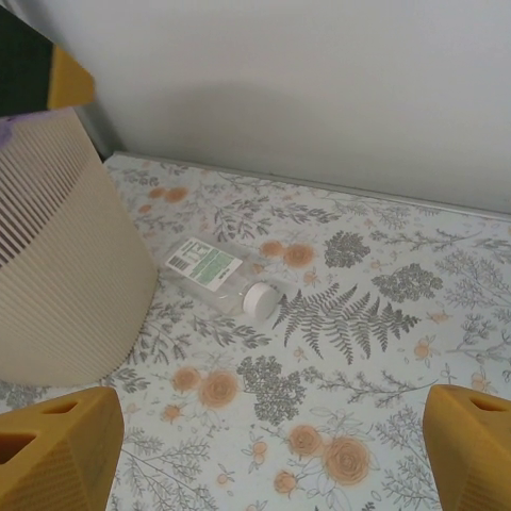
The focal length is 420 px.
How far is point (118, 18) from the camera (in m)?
0.647
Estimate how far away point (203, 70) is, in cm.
64.0
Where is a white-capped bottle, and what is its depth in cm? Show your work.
Pixel: (216, 276)
Endpoints: (207, 303), (236, 255)
Size in the image = sqrt((236 - 207)^2 + (303 - 255)^2) = 56 px
Real size: about 6.7 cm
Distance from the camera = focal length * real size / size in the image = 420 * 6.7 / 56 = 50.2 cm
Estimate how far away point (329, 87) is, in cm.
55.4
